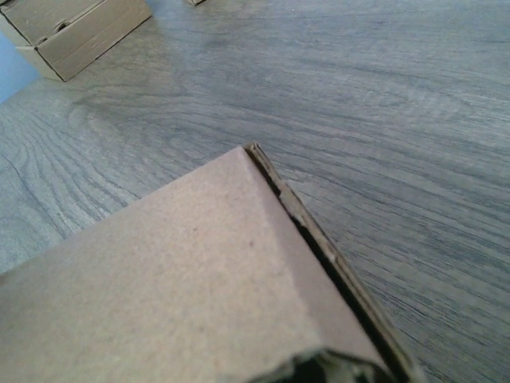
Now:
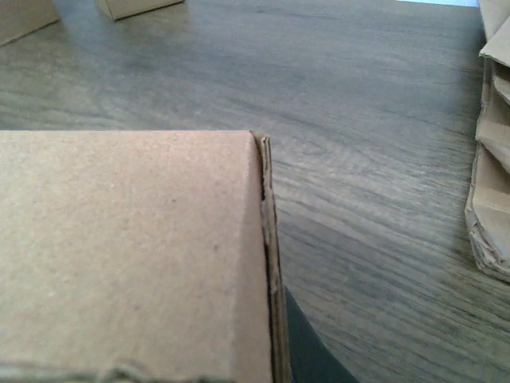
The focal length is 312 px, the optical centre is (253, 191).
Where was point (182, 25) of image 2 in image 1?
out of view
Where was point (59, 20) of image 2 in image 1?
[151, 16]
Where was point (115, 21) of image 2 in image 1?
[195, 5]
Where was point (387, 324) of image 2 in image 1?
[472, 288]
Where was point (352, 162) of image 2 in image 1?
[439, 108]
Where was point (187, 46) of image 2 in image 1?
[260, 15]
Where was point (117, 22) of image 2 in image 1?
[197, 6]
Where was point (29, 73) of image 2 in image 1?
[128, 67]
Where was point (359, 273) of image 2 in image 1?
[440, 231]
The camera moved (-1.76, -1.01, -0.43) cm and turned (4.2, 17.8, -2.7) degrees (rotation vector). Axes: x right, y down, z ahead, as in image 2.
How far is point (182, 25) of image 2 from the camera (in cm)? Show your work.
Same point in image 1: out of view, so can't triangulate
Depth ≈ 40.6 cm
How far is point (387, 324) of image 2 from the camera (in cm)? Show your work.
Same point in image 1: (472, 288)
Lens distortion: small
Without the rotation = (472, 288) rotated by (-4.2, -17.8, 2.7) degrees = (349, 305)
Shift in x = 349 - 387 = -38 px
Pixels from centre = 349 - 253 = 96 px
Depth = (focal length * move right - pixels from centre * move ahead) / shift = (312 * (-1.76) - 96 * (-0.43)) / (-38) = (-549.12 - (-41.28)) / (-38) = -507.84 / (-38) = 13.4 cm
